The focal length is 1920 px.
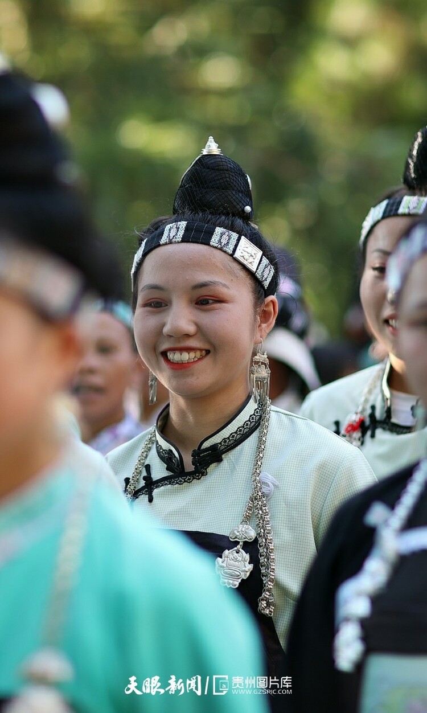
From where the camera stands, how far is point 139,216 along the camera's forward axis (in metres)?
23.3

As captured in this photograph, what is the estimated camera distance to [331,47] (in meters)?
27.4

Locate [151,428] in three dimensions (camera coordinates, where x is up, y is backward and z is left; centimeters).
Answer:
(-25, -678, 22)

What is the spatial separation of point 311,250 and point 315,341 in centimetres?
790

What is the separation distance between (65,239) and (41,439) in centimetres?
31

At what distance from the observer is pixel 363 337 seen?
16062 millimetres

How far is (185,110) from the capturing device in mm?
24250

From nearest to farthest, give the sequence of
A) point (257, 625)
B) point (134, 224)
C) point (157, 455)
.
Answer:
point (257, 625), point (157, 455), point (134, 224)

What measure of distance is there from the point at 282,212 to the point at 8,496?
2301 centimetres

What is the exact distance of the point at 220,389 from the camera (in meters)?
6.26

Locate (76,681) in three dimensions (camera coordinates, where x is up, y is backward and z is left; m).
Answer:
(-0.45, -2.63, 0.19)

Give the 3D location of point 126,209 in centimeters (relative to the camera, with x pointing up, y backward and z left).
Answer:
(174, -2283, 103)

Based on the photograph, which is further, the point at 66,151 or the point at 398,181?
the point at 398,181

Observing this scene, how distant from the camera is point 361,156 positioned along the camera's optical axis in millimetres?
25547

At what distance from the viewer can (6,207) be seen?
8.93 feet

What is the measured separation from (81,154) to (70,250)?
780 inches

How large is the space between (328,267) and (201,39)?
352 cm

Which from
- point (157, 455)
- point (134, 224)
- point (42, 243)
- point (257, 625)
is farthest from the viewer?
point (134, 224)

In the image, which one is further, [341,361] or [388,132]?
[388,132]

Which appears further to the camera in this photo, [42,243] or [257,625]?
[257,625]

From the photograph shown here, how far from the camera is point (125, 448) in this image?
265 inches

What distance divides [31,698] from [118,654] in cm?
19

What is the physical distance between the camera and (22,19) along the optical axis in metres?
24.9
